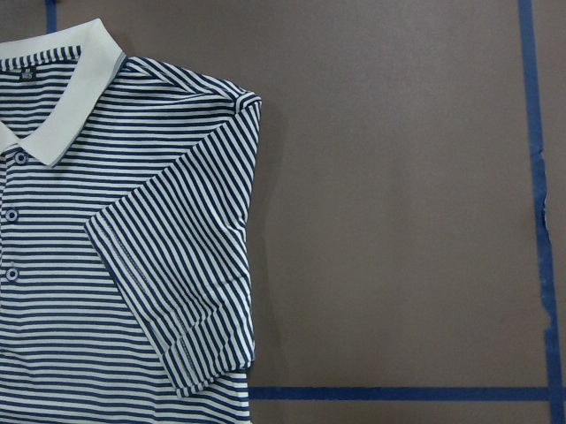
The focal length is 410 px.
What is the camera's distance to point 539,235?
304 millimetres

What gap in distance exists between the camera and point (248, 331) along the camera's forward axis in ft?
1.009

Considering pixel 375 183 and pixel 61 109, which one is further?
pixel 61 109

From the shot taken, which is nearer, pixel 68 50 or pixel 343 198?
pixel 343 198

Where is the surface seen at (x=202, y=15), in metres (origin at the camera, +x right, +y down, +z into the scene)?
(-0.071, -0.168, 0.351)

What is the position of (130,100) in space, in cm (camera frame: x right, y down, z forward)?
(-13.2, -9.5, 35.0)

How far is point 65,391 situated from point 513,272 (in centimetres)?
36.0

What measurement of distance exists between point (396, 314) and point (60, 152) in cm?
30.3

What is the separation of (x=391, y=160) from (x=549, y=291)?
0.150m

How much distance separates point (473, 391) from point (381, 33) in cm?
28.5

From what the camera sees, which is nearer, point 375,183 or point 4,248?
point 375,183

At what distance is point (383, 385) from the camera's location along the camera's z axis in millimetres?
306

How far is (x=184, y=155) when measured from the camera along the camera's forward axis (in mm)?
336

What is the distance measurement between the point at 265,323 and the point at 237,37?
23.8 cm

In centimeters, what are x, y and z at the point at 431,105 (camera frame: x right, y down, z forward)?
(11.6, -8.3, 32.2)

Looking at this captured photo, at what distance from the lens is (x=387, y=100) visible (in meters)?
0.326

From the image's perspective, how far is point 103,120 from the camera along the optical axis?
352 mm

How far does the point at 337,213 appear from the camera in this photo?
1.058 feet

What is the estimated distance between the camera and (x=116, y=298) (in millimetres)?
329

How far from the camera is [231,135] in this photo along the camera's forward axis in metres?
0.323

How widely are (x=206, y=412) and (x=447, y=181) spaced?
0.254m
